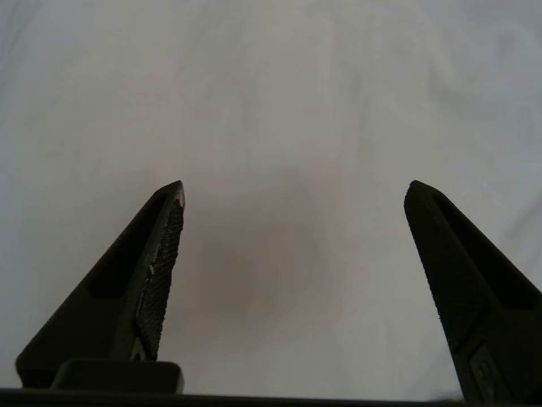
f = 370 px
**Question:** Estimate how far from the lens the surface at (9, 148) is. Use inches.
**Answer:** 6.1 inches

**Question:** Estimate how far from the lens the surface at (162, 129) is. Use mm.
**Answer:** 172 millimetres

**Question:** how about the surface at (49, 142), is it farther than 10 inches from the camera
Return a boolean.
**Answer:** false

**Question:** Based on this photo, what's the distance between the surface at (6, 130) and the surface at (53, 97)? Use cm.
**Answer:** 2.4 centimetres

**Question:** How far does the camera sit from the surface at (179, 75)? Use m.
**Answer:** 0.177 metres

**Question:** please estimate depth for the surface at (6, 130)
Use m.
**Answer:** 0.157 metres

